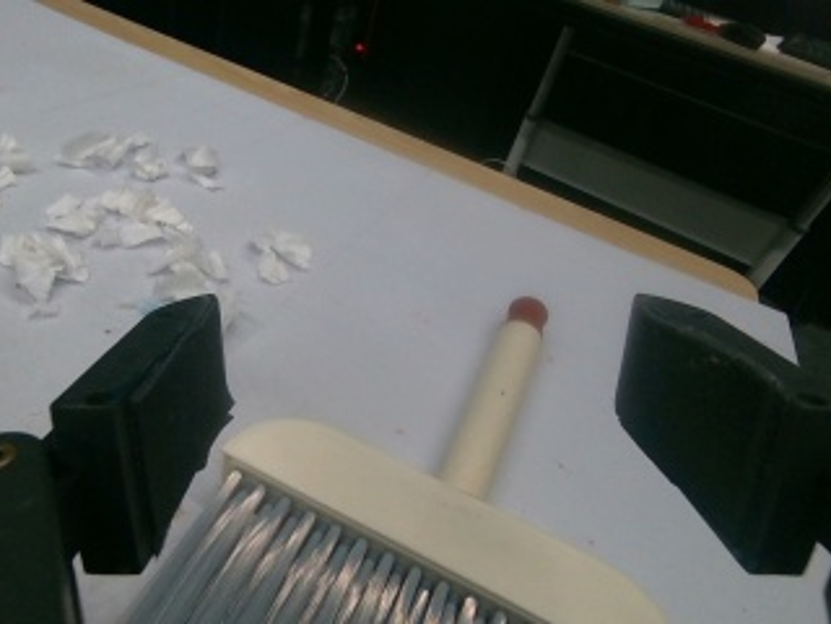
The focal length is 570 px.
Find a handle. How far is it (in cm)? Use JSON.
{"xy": [481, 440], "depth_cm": 23.9}
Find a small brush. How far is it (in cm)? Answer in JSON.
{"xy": [336, 539], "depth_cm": 18.5}
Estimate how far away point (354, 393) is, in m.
0.255
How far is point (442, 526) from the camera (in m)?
0.188
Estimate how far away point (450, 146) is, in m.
1.840
